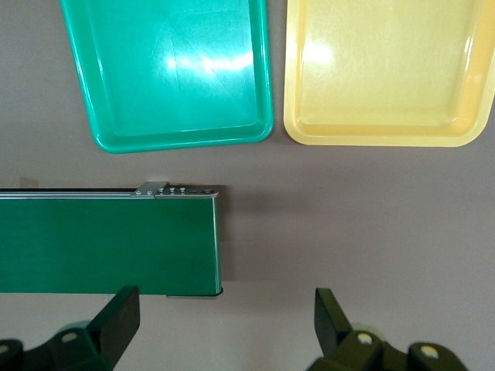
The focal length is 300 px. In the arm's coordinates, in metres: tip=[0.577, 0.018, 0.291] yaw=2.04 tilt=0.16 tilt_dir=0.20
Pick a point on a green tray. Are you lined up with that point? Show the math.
Green tray: pixel (174, 73)
Where the gripper would land: (248, 173)
Error right in the picture ≈ -0.100 m
Error up in the picture ≈ 0.143 m
Picture right, in the arm's axes = (cos(yaw), sin(yaw)) = (cos(2.04), sin(2.04)) = (-0.452, 0.892)
Picture up, in the arm's axes = (-sin(yaw), cos(yaw)) = (-0.892, -0.452)
Move = error right * picture right + error up * picture up = -0.100 * (-0.452, 0.892) + 0.143 * (-0.892, -0.452) = (-0.082, -0.154) m
New position = tip + move = (0.577, 0.018) + (-0.082, -0.154) = (0.495, -0.136) m
Distance to move = sqrt((-0.082)^2 + (-0.154)^2) = 0.174 m
Lined up (within 0.02 m)? 0.174 >= 0.02, so no
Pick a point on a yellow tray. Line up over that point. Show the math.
Yellow tray: pixel (384, 73)
Where the gripper would land: (248, 173)
Error right in the picture ≈ 0.182 m
Error up in the picture ≈ 0.140 m
Picture right, in the arm's axes = (cos(yaw), sin(yaw)) = (cos(2.04), sin(2.04)) = (-0.452, 0.892)
Picture up, in the arm's axes = (-sin(yaw), cos(yaw)) = (-0.892, -0.452)
Move = error right * picture right + error up * picture up = 0.182 * (-0.452, 0.892) + 0.140 * (-0.892, -0.452) = (-0.207, 0.099) m
New position = tip + move = (0.577, 0.018) + (-0.207, 0.099) = (0.370, 0.117) m
Distance to move = sqrt((-0.207)^2 + 0.099^2) = 0.229 m
Lined up before moving (within 0.02 m)? 0.229 >= 0.02, so no
